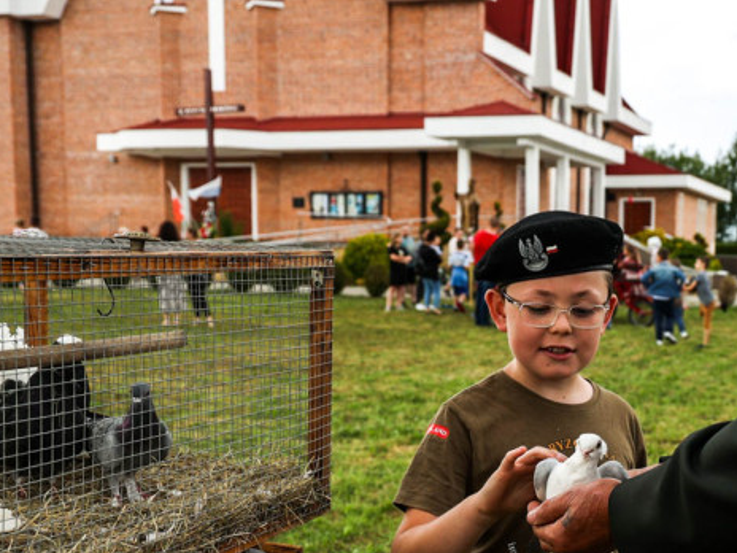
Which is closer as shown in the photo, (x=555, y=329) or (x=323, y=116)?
(x=555, y=329)

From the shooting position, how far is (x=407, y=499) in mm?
2141

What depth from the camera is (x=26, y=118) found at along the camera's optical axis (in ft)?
124

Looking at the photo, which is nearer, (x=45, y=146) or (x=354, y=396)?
(x=354, y=396)

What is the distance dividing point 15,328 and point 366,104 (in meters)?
31.4

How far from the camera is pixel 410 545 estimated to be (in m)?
2.07

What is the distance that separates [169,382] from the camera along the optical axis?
270 centimetres

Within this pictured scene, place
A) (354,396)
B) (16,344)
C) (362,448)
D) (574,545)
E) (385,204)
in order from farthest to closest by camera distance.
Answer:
(385,204)
(354,396)
(362,448)
(16,344)
(574,545)

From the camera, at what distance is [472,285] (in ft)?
75.8

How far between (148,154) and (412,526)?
34239mm

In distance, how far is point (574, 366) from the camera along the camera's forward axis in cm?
224

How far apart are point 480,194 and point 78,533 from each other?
3027cm

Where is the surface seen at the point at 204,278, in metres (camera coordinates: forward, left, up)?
(2.72, 0.41, -0.01)

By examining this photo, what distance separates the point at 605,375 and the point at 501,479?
1093 centimetres

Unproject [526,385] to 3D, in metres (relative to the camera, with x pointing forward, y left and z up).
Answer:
(2.31, -0.36, -0.25)

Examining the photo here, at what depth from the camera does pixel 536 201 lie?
2979 centimetres

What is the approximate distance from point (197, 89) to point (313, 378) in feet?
111

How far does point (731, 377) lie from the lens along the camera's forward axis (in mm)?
12837

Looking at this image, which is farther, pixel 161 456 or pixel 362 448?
pixel 362 448

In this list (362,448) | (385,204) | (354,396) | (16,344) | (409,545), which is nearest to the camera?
(409,545)

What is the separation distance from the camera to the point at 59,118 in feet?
123

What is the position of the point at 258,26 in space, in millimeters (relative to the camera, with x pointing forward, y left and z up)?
(34168, 3353, 7806)

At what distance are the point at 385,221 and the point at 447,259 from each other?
21.9ft
